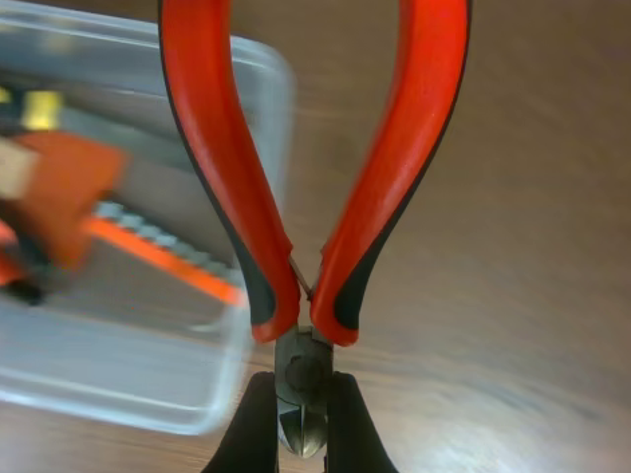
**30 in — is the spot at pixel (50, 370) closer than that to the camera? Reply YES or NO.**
YES

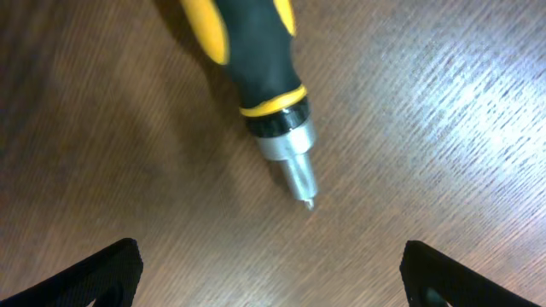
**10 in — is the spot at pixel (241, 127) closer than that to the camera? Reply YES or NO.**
YES

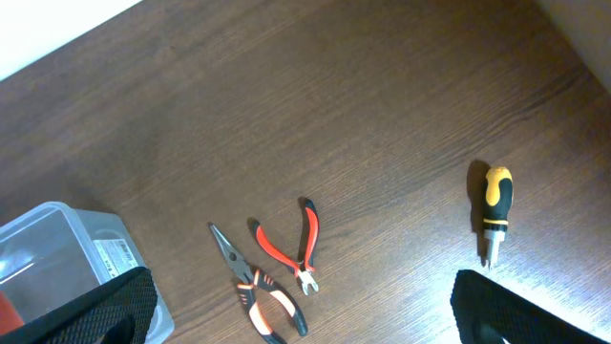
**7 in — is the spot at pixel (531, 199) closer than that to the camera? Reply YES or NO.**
NO

